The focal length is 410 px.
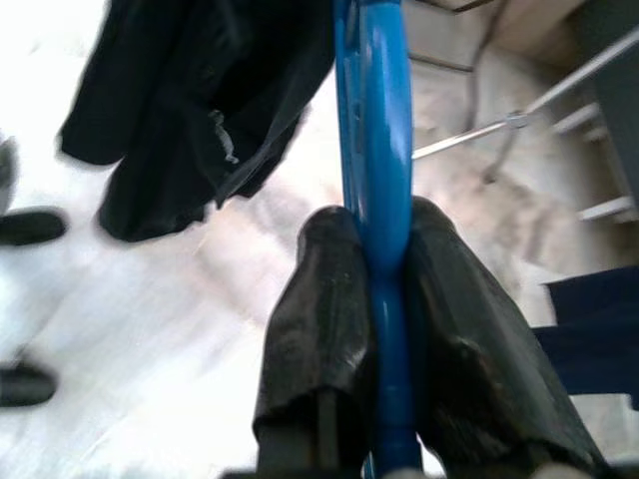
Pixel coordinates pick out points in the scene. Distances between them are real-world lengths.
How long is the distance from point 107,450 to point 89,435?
4.2cm

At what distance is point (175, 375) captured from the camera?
80.0 cm

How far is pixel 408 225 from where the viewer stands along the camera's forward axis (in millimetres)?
72

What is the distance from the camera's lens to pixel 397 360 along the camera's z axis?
0.226ft

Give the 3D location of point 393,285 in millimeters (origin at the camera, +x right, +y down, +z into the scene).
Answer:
(13, 9, 71)

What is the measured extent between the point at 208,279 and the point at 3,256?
0.37 metres

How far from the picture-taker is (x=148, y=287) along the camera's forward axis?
827 millimetres

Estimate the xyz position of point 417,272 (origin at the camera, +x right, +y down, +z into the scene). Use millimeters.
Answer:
(16, 6, 66)

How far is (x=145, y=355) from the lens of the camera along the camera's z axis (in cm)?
78.8

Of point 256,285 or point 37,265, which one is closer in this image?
point 37,265

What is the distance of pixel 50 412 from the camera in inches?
27.62

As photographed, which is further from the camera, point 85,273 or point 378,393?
point 85,273

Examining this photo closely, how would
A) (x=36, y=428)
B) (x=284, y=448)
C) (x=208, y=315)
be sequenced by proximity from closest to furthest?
(x=284, y=448) → (x=36, y=428) → (x=208, y=315)

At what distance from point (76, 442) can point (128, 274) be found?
12.09 inches

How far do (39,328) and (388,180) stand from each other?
2.817ft

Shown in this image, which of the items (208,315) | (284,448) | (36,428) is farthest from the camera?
(208,315)

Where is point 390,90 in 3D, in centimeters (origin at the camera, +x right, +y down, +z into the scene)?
(1.2, -2.5, 6.8)

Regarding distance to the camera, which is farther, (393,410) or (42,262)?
(42,262)

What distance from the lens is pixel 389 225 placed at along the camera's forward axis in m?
0.07

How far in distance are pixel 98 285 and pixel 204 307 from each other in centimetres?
20.9

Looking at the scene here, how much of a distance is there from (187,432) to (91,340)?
254 mm

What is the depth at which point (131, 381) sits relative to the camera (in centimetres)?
76.5

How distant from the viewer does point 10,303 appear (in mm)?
723
